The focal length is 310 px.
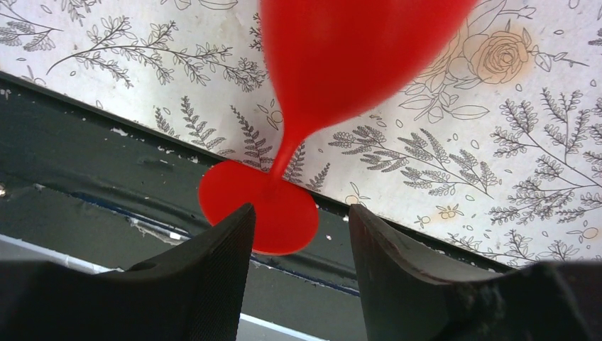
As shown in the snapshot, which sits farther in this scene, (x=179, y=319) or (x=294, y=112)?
(x=294, y=112)

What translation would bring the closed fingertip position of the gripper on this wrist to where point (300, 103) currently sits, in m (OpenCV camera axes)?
(-0.001, -0.056, 0.014)

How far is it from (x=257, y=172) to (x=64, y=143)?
0.129 m

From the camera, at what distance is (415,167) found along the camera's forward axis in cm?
19.0

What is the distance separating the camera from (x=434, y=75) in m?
0.167

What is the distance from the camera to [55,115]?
192 mm

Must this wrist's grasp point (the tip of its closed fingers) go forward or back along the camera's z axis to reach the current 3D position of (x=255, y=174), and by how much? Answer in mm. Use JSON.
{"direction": "forward", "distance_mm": 46}

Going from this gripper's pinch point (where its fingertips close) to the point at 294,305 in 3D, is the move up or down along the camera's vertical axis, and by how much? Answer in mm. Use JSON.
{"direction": "down", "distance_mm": 87}

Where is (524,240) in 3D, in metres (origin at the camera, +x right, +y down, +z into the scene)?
(0.151, 0.045, 0.208)

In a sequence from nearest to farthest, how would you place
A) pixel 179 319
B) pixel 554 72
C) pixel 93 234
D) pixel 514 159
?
pixel 179 319
pixel 554 72
pixel 514 159
pixel 93 234

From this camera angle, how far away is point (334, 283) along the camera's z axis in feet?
0.766

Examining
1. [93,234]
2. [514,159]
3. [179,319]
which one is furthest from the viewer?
[93,234]

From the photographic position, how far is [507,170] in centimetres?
18.7

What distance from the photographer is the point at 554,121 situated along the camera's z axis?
173 millimetres

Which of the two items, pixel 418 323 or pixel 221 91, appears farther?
pixel 221 91

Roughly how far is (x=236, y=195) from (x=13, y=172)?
16.1cm

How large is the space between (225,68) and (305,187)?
87 mm

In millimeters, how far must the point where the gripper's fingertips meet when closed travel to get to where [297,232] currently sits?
42

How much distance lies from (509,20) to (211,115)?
6.62 inches

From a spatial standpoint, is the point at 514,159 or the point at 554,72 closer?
the point at 554,72

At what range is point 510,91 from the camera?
16.8 cm

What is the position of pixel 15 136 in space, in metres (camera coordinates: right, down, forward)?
(-0.190, -0.025, 0.200)

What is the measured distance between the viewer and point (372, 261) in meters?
0.103

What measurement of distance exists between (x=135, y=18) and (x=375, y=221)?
0.164m

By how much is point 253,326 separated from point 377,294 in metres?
0.197

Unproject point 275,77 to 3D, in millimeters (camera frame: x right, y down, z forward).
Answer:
(-15, -52, 165)

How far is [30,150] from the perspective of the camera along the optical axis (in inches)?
8.01
